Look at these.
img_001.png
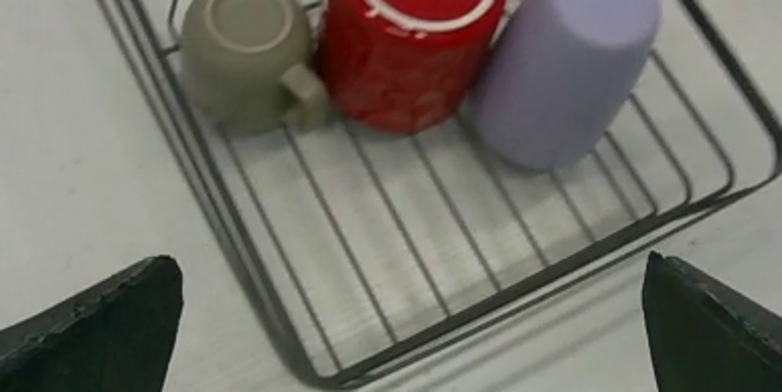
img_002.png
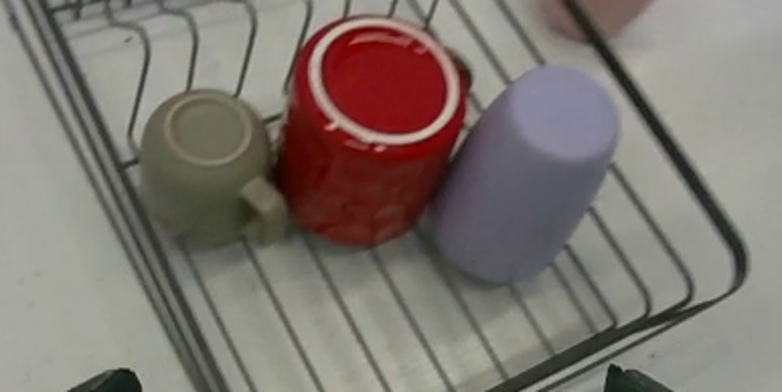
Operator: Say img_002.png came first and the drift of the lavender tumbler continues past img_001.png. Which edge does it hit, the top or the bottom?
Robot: the top
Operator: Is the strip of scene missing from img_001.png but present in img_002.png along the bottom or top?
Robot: top
